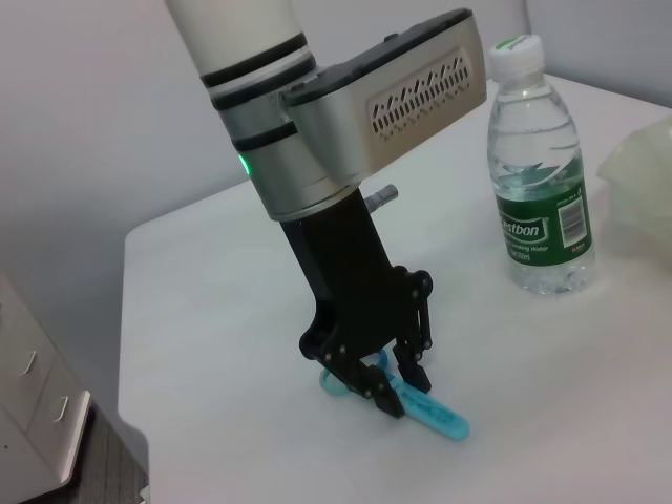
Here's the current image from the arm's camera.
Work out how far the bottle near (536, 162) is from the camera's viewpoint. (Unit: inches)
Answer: 16.2 inches or so.
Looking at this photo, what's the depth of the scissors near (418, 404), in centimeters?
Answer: It's roughly 40.1 centimeters from the lens.
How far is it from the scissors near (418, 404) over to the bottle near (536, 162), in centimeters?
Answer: Just about 17.3 centimeters.
